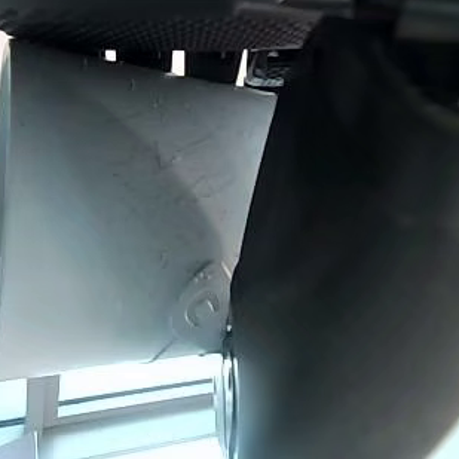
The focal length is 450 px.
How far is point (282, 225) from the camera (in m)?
0.060
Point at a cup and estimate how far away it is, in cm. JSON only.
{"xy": [119, 225], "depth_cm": 8.4}
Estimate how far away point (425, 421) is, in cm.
5.7
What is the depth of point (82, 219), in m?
0.082
